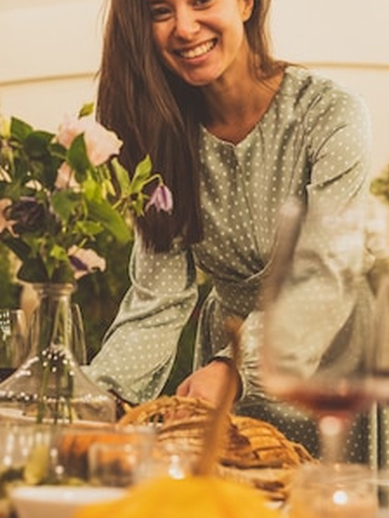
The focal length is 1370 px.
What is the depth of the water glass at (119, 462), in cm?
123.2
